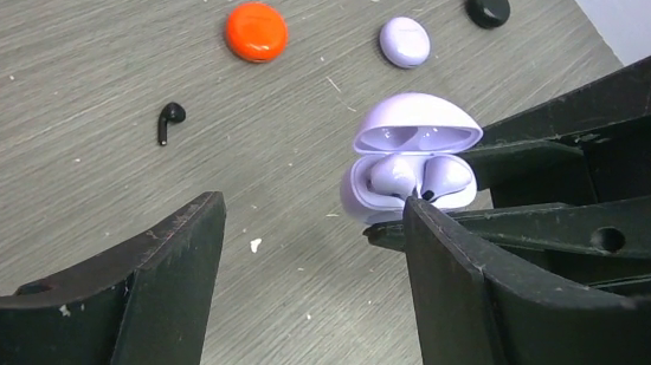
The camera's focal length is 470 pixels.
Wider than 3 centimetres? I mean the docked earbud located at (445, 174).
nope
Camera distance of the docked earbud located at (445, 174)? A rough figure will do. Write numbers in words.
sixteen centimetres
